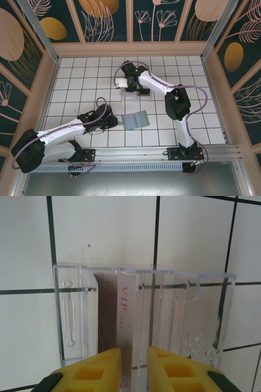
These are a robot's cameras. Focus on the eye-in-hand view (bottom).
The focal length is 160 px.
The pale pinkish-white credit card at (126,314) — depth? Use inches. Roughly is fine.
About 4 in.

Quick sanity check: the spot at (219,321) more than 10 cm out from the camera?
Yes.

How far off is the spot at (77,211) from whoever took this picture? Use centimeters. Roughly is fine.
About 14 cm.

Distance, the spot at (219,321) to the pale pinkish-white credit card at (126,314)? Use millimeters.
About 176 mm.

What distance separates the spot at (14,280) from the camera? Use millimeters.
About 139 mm.

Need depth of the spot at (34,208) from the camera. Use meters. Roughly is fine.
About 0.13 m.

